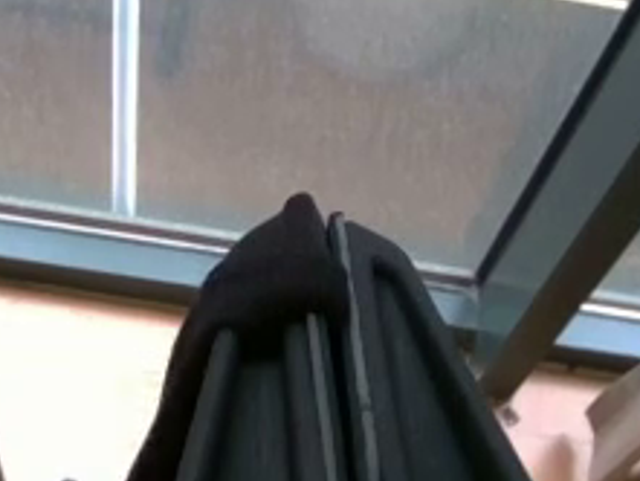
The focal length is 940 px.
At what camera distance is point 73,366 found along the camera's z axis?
4.642 ft

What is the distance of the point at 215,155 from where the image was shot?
1376 millimetres

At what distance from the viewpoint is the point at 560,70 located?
3.953 feet

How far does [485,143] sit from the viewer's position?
51.89 inches

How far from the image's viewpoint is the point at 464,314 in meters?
1.493

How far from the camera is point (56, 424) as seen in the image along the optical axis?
135.7cm

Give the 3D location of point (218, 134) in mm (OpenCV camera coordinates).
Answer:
(-143, -147, 1341)

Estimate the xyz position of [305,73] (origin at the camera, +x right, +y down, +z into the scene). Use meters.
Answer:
(-0.019, -0.213, 1.238)

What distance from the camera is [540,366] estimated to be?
1.514m

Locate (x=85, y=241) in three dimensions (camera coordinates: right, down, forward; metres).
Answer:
(-0.368, 0.005, 1.464)

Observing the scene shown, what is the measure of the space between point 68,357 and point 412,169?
0.594 metres

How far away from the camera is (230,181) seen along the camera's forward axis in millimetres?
1422

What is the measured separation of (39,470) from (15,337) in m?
0.222

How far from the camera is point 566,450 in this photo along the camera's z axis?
1.445 metres

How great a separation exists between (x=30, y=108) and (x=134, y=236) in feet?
0.883

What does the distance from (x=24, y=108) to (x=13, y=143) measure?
0.288 feet

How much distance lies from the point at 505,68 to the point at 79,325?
29.24 inches
